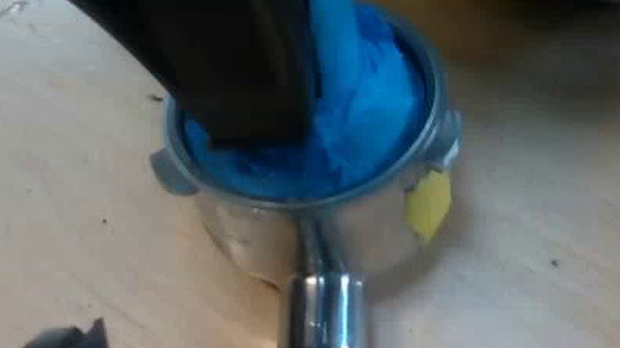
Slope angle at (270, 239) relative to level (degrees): 87
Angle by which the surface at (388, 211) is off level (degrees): 88
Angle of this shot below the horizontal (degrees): 56
